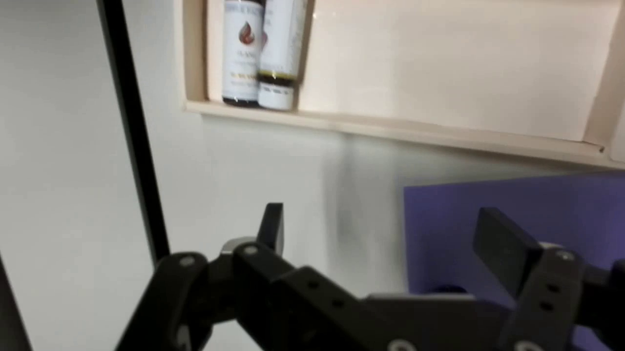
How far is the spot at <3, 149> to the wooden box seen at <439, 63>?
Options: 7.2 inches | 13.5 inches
13.5 inches
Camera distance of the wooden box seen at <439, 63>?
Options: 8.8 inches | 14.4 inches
8.8 inches
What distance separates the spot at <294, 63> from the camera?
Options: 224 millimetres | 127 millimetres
224 millimetres
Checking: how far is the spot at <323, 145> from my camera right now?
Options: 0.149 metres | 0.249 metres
0.249 metres
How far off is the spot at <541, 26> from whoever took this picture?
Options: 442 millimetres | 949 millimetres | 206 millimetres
206 millimetres
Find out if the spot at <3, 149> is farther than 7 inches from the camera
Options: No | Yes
Yes
